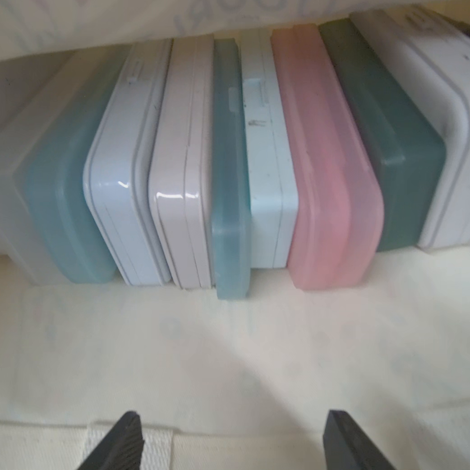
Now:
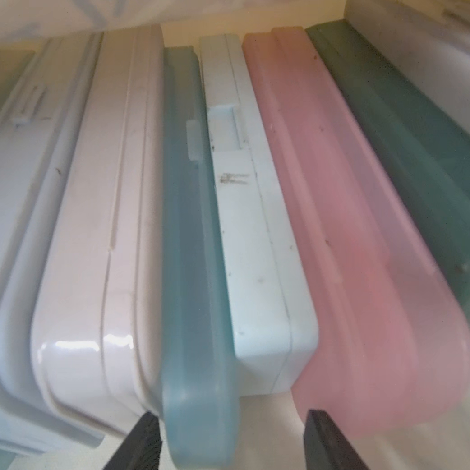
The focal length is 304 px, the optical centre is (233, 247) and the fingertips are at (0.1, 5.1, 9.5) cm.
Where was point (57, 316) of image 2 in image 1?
[161, 173]
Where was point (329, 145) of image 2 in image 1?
[320, 103]
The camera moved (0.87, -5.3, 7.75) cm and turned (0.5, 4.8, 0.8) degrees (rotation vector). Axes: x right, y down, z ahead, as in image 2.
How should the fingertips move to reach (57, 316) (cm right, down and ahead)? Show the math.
In image 1: (161, 173)
Lens distortion: small, but non-square pixels can throw off triangulation
Depth ≈ 8.2 cm
Right of the camera ≈ -4.8 cm
Down from the camera ≈ 1.7 cm
Offset = (right, down, depth) - fingertips = (-4.8, 1.7, 8.2) - (0.1, 5.1, 9.5) = (-4.9, -3.4, -1.3) cm
Between the fingers? no
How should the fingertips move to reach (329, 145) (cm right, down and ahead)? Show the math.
In image 1: (320, 103)
Lens distortion: small, but non-square pixels can throw off triangulation
Depth ≈ 12.7 cm
Right of the camera ≈ 4.0 cm
Down from the camera ≈ -4.0 cm
Offset = (right, down, depth) - fingertips = (4.0, -4.0, 12.7) - (0.1, 5.1, 9.5) = (3.9, -9.1, 3.2) cm
Between the fingers? no
